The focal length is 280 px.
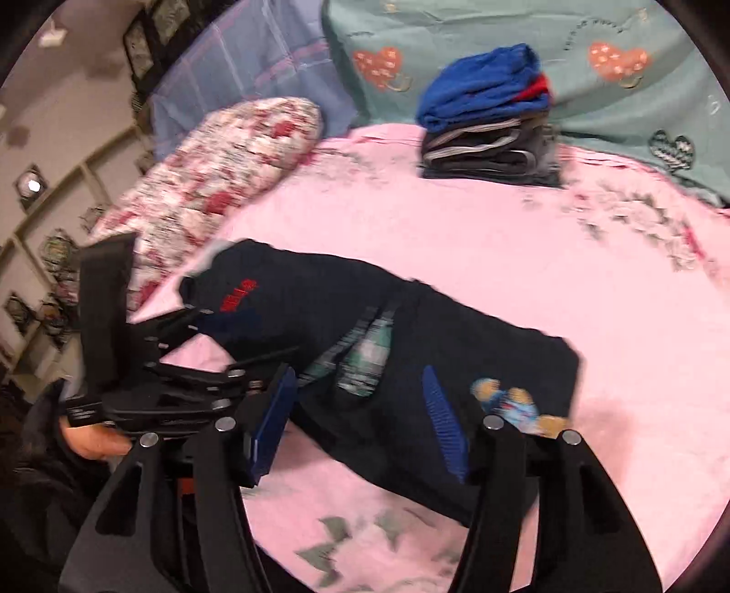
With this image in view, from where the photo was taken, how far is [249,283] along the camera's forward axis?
0.332 meters

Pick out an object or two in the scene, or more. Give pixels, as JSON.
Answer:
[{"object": "pants", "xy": [456, 346]}]

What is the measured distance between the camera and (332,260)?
311 mm

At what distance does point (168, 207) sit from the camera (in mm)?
487

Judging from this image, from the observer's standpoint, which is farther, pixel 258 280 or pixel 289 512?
pixel 258 280

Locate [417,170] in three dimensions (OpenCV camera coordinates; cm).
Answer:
(10.8, -24.2, 49.0)

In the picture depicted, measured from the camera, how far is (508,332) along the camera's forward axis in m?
0.205

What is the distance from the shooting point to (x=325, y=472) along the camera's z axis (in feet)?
0.570

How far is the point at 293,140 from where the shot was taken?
2.105 ft

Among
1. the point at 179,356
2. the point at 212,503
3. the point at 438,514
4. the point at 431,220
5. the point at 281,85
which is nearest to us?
the point at 212,503

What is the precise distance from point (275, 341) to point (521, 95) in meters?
0.448

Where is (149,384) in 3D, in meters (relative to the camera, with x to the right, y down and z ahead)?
(-0.116, 0.048, 0.116)

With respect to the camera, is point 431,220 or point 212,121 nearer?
point 431,220

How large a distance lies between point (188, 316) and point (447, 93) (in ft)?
1.415

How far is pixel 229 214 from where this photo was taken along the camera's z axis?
1.860ft

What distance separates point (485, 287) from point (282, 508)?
0.274 metres

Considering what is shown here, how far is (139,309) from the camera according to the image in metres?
0.415

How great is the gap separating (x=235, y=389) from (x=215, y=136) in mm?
883
